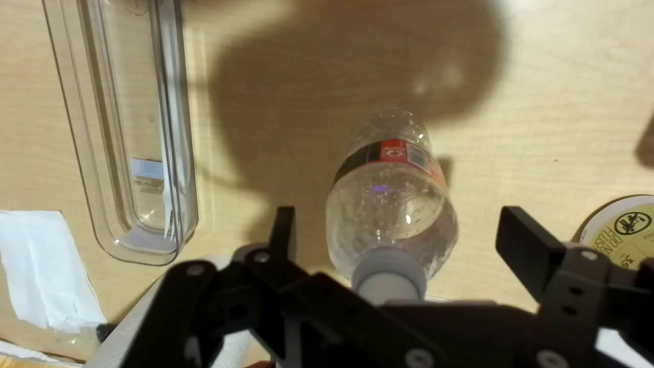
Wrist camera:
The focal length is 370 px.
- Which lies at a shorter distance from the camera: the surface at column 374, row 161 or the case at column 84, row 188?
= surface at column 374, row 161
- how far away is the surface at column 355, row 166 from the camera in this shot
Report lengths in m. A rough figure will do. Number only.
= 0.19
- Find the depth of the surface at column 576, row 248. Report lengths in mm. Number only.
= 122
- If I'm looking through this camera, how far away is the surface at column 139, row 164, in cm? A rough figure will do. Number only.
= 37
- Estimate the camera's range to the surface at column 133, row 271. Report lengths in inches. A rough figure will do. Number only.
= 17
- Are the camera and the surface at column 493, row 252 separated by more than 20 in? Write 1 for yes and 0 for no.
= 0
